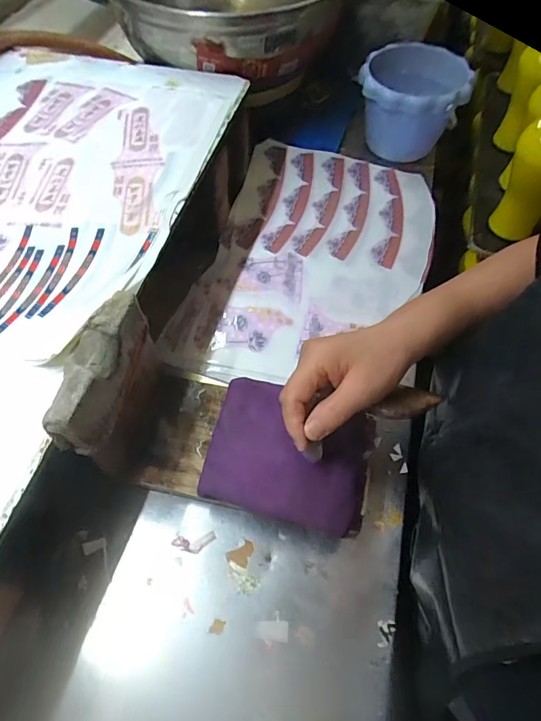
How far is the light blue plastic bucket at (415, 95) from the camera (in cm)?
67.6
